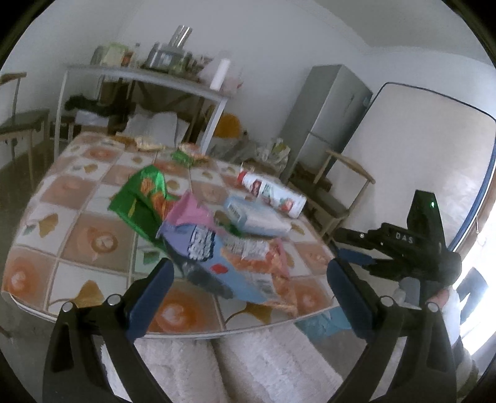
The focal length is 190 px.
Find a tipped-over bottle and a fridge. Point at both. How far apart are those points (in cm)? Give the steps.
Tipped-over bottle: pixel (273, 192), depth ~ 48.8 cm
Fridge: pixel (325, 112), depth ~ 164.2 cm
Offset in the image plane ~ 118.4 cm
Depth offset = 164.2 - 48.8 = 115.4 cm
Distance = sqrt(offset in the image plane**2 + depth offset**2) = sqrt(118.4**2 + 115.4**2) = 165.3 cm
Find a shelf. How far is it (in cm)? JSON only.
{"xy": [148, 81], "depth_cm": 72.8}
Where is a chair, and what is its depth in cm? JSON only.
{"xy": [330, 203], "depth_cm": 113.5}
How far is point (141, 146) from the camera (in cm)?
46.7
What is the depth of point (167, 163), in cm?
46.7
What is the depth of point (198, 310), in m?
0.183
